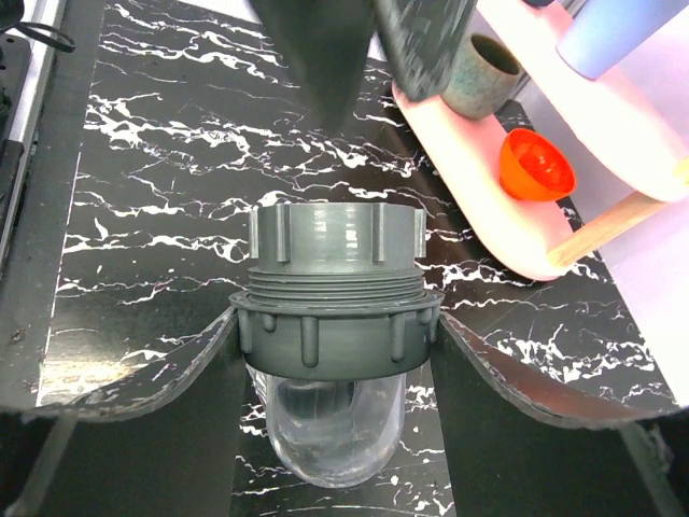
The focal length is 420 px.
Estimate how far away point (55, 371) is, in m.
0.289
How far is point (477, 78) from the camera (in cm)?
58.1
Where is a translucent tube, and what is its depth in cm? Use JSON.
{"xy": [334, 431], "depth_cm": 12.9}
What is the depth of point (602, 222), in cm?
47.3
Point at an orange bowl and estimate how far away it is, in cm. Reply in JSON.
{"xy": [534, 158], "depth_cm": 57.3}
